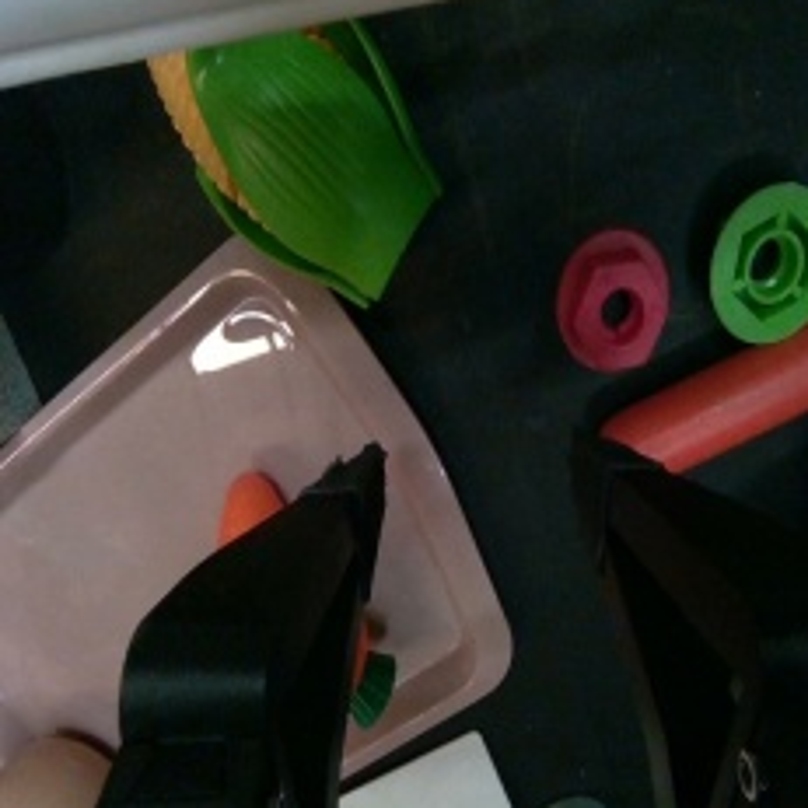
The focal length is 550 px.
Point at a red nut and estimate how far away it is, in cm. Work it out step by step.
Location: (613, 288)
Edge pixels: (557, 300), (666, 300)
Size in the image = 666 - 557 = 109 px
True size ~ 3.1 cm
Depth = focal length * true size / size in the image = 550 * 3.1 / 109 = 15.6 cm
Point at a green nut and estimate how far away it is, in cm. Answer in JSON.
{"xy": [774, 260], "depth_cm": 15.8}
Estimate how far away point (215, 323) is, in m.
0.181
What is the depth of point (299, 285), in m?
0.166
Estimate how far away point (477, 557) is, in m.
0.193
